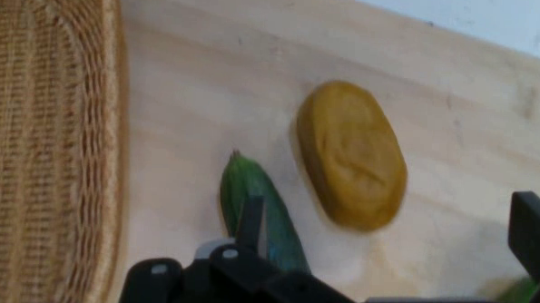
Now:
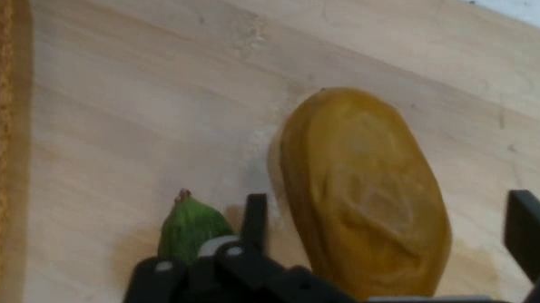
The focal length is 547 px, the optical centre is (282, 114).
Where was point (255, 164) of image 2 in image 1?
[280, 138]
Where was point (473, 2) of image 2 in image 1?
[430, 22]
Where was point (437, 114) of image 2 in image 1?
[405, 100]
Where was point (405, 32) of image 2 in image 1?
[381, 45]
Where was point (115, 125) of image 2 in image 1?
[185, 114]
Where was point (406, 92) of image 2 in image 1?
[382, 86]
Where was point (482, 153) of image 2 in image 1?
[436, 126]
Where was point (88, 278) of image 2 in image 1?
[171, 214]
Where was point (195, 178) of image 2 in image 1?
[239, 148]
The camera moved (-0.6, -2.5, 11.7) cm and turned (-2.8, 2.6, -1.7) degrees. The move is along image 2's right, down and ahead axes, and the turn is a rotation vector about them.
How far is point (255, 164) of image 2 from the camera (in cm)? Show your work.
In image 1: (280, 138)
Lens distortion: small
Without the rotation = (280, 138) rotated by (2.8, -2.6, 1.7) degrees = (255, 111)
Parallax in y = 111 - 164 = -53 px
Pixels from centre = 111 - 114 = -3 px
Depth = (focal length × move down - pixels from centre × move ahead) / parallax = (547 × (-2.5) - (-3) × 11.7) / (-53) = (-1367.5 - (-35.1)) / (-53) = -1332.4 / (-53) = 25.1 cm
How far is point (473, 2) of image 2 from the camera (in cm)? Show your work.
In image 1: (430, 22)
Lens distortion: small
Without the rotation = (430, 22) rotated by (2.8, -2.6, 1.7) degrees = (408, 0)
Parallax in x = 408 - 473 = -65 px
Pixels from centre = 408 - 282 = 126 px
Depth = (focal length × move right - pixels from centre × move ahead) / parallax = (547 × (-0.6) - 126 × 11.7) / (-65) = (-328.2 - 1474.2) / (-65) = -1802.4 / (-65) = 27.7 cm
